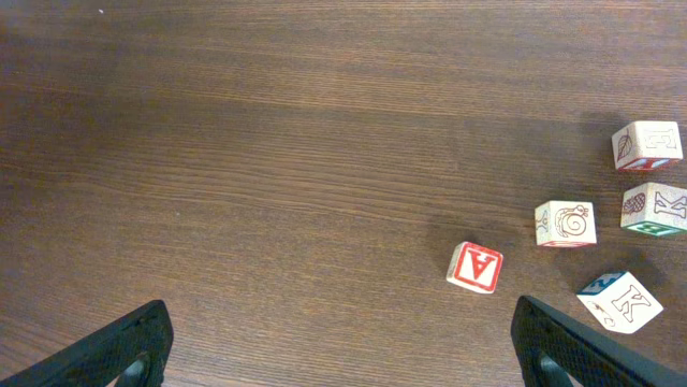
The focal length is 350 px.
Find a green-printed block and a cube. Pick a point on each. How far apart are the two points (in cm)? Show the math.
Green-printed block: at (647, 227), depth ≈ 26.5 cm
Cube: at (616, 299), depth ≈ 24.1 cm
Difference across the image ≈ 6.4 cm
Depth difference = 26.5 − 24.1 = 2.4 cm
Straight-line distance = √(difference across the image² + depth difference²) = √(6.4² + 2.4²) = 6.8 cm
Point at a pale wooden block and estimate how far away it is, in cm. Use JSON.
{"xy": [655, 202], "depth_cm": 25.5}
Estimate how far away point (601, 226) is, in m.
0.285
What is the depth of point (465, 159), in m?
0.314
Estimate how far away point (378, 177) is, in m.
0.318
